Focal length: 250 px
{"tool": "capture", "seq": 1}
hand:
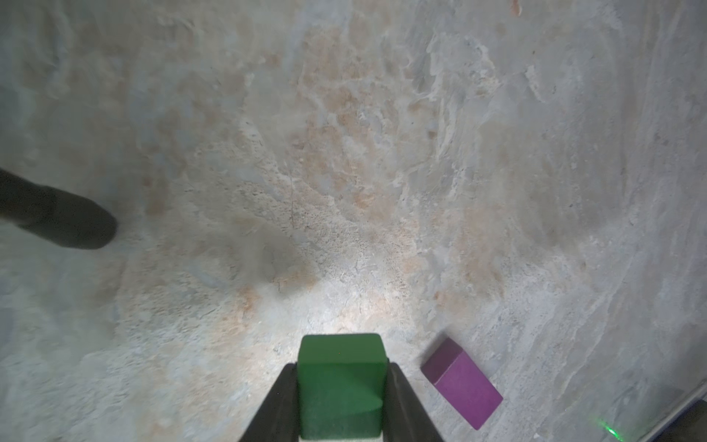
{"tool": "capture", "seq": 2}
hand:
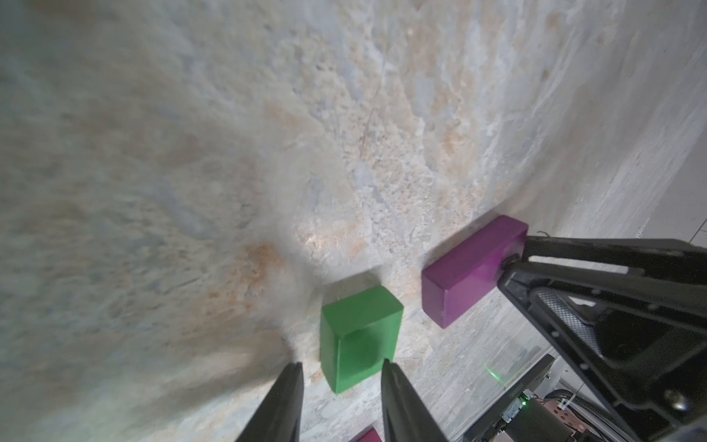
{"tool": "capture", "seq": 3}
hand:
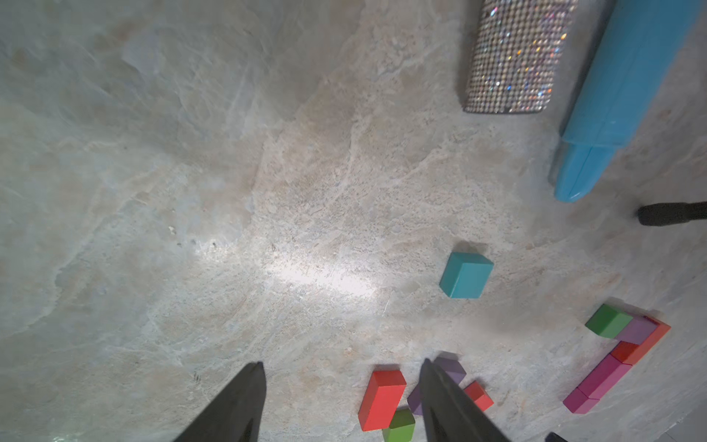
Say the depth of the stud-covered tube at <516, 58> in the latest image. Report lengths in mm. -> Looks like 110 millimeters.
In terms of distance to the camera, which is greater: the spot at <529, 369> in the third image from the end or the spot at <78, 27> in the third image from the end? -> Farther: the spot at <529, 369> in the third image from the end
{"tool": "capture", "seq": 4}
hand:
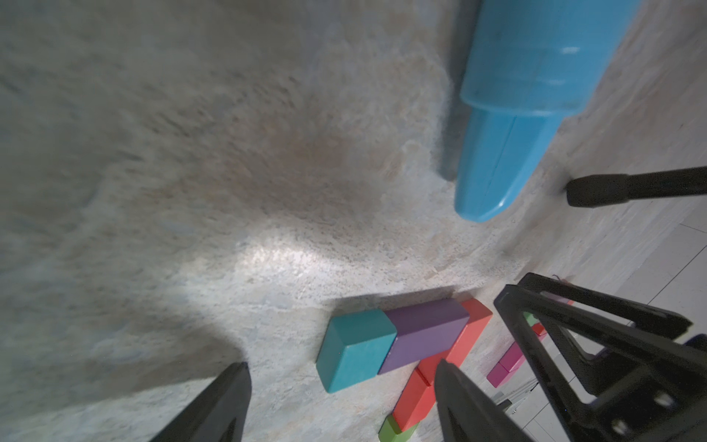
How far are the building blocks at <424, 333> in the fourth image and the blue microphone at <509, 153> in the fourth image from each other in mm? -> About 89 millimeters.
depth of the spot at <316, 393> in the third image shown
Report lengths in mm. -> About 220 millimeters.
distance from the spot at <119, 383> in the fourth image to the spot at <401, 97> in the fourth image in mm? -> I'd say 116 millimeters.
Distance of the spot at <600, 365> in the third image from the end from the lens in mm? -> The spot at <600, 365> in the third image from the end sits about 107 millimeters away.
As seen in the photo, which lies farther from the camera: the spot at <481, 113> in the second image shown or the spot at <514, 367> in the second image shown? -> That's the spot at <514, 367> in the second image shown.
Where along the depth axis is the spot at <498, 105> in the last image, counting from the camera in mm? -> Maybe 63 millimeters.
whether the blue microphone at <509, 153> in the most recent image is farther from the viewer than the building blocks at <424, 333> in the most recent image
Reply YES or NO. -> NO
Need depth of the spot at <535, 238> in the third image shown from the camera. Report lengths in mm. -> Maybe 205 millimeters.
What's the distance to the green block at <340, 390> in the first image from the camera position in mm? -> Depth: 79 millimeters.
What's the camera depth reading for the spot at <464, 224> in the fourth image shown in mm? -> Somewhere near 120 millimeters.
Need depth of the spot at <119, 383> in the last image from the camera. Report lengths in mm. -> 75 millimeters from the camera.
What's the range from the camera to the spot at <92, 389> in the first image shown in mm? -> Estimated at 111 millimeters.
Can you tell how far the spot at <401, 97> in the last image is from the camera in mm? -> Somewhere near 72 millimeters.
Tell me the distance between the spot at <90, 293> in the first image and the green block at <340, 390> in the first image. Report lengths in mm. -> Roughly 113 millimeters.
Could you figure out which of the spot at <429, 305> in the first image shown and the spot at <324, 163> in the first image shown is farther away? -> The spot at <429, 305> in the first image shown, I'd say.
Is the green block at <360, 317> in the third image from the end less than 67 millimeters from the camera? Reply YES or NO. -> NO
